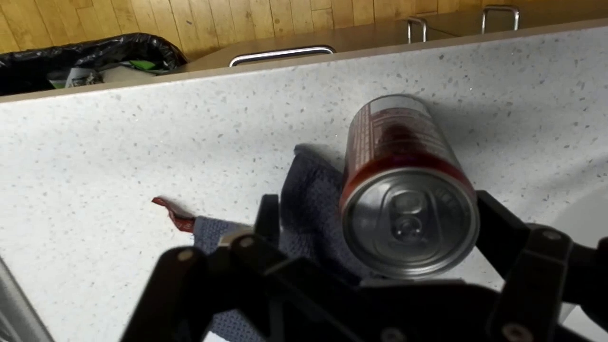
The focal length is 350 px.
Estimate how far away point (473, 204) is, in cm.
12.8
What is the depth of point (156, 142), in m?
0.25
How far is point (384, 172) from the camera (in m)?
0.13
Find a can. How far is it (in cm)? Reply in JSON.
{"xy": [408, 201], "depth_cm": 13.2}
